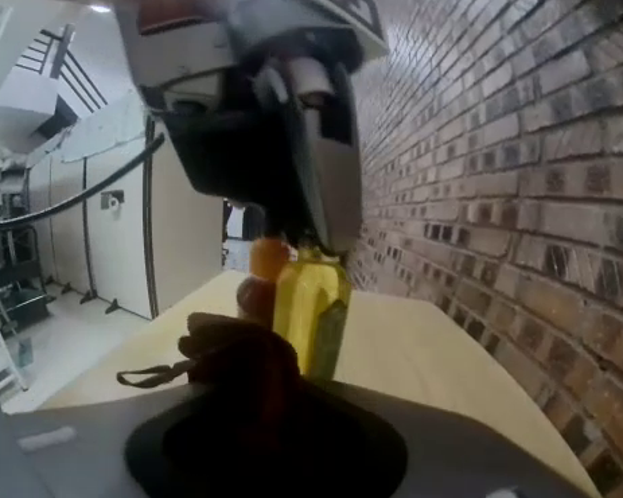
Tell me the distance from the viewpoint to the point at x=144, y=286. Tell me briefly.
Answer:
It's about 1.22 metres away.
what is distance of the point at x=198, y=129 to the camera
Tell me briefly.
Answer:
Maybe 0.10 metres.
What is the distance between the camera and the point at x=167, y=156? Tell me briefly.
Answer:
Approximately 1.21 metres.
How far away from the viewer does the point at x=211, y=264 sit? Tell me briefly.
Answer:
I'd estimate 1.92 metres.
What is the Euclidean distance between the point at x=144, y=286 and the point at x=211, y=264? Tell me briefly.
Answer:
About 0.75 metres.
